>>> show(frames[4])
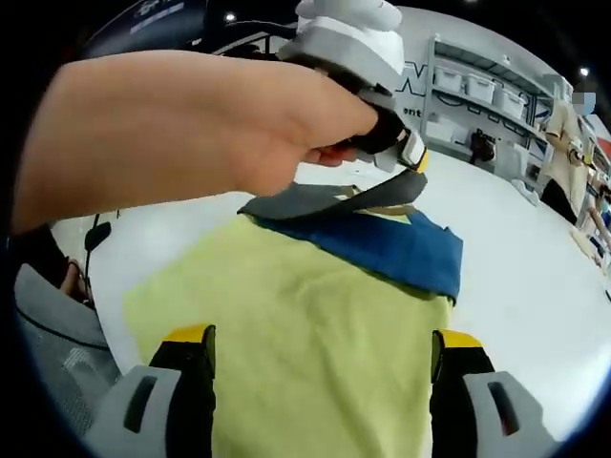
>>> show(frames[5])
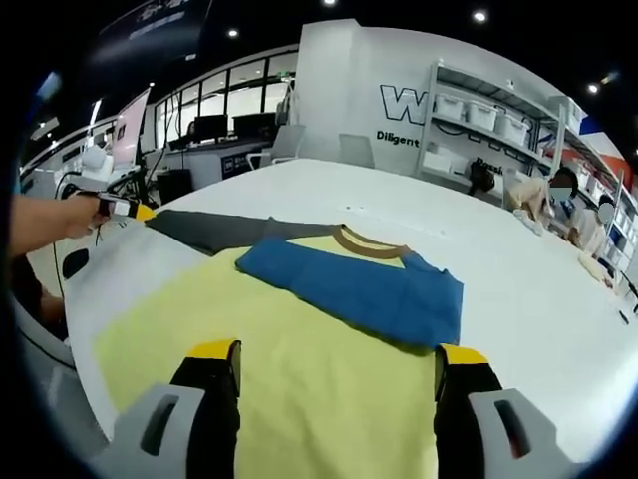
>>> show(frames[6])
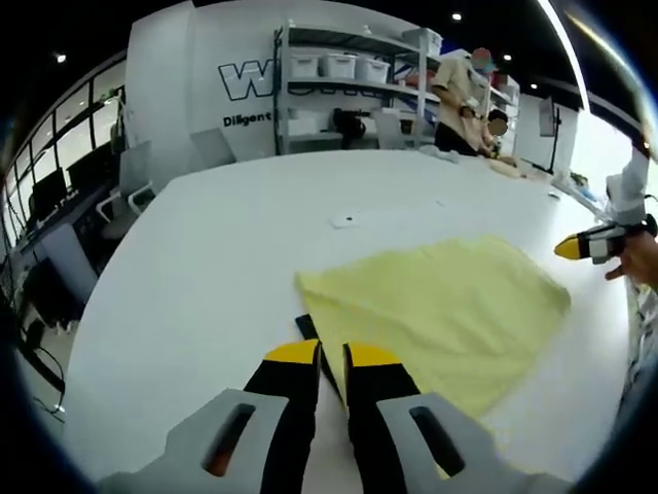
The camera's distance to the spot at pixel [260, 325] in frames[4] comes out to 17.4 cm.
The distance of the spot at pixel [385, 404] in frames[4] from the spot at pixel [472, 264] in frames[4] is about 23.4 cm.
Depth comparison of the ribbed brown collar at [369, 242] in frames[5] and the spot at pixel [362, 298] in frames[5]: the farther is the ribbed brown collar at [369, 242] in frames[5].
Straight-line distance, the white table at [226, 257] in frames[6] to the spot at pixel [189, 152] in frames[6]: 221.7 cm.
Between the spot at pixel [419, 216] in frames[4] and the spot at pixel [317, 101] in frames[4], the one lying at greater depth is the spot at pixel [419, 216] in frames[4].
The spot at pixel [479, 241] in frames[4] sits 27.6 cm from the camera.
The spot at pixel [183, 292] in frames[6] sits 21.8 cm from the camera.
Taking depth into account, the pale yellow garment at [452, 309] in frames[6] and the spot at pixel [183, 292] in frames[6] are 31.1 cm apart.
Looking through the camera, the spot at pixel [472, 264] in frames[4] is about 23.5 cm away.
